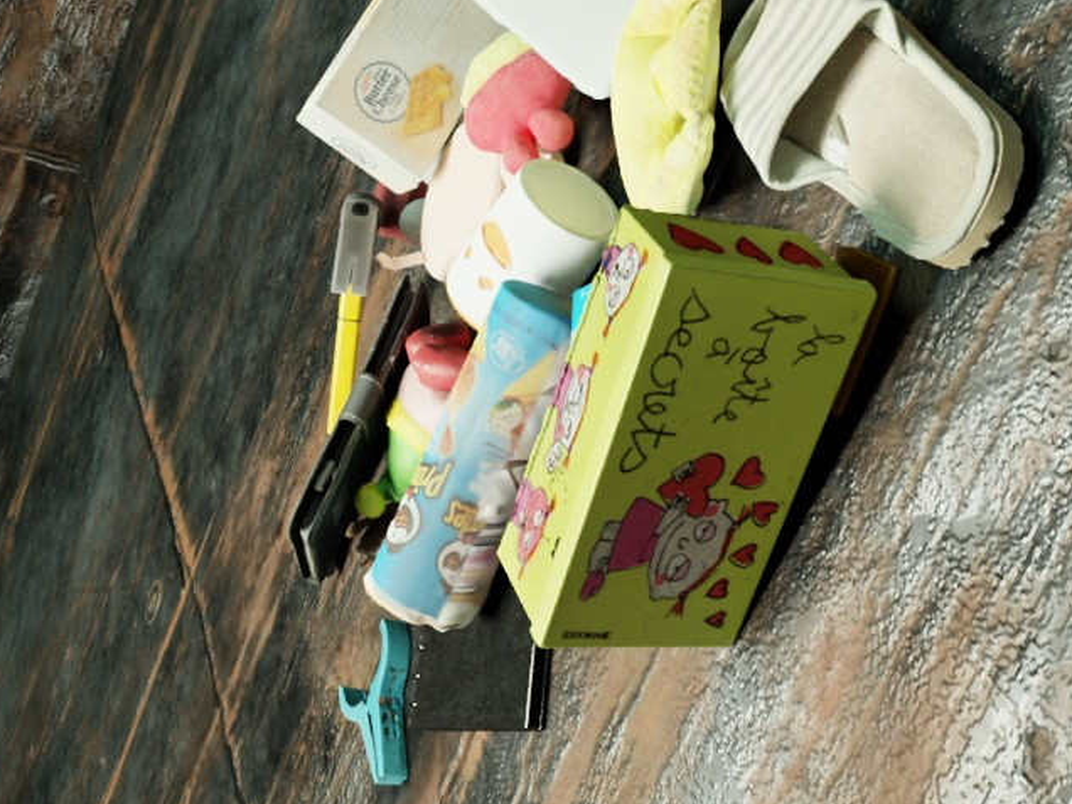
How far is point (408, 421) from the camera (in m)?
1.056
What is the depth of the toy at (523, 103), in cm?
110.3
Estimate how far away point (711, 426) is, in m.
0.749
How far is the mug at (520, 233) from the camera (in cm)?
106.1
